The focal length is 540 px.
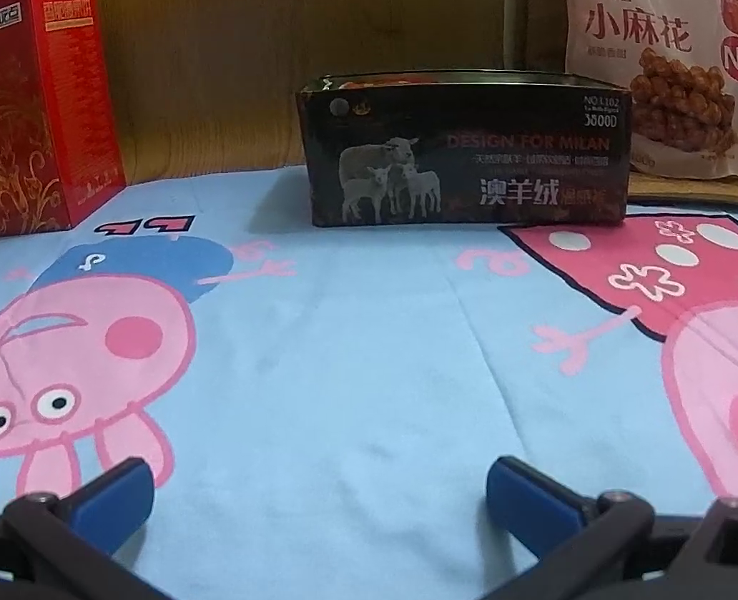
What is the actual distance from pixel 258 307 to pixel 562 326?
5.33 inches

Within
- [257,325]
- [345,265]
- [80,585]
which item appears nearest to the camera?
[80,585]

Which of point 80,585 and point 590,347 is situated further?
point 590,347

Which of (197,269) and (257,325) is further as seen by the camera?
(197,269)

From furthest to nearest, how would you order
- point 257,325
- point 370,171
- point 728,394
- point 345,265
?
point 370,171
point 345,265
point 257,325
point 728,394

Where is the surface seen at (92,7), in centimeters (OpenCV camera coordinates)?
(-21.8, -24.5, 34.5)

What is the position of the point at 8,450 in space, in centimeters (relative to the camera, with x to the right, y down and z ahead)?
(-13.4, 5.4, 15.9)

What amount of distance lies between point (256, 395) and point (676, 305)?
0.201 meters

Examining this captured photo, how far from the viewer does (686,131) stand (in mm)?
380

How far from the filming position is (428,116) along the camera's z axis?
0.284 meters

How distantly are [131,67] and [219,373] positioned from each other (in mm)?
357

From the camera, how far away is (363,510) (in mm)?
143

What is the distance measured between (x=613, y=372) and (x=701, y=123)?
0.320 metres

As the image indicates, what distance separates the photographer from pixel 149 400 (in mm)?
184

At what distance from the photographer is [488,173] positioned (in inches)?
11.75

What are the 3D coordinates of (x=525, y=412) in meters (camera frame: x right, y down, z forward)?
(0.054, 0.038, 0.175)

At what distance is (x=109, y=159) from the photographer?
402mm

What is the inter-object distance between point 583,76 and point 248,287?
33.6 centimetres

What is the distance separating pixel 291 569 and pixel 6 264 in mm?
301

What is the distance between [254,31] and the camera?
412 millimetres

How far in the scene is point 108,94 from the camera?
1.280 ft

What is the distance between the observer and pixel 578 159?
29.1 cm
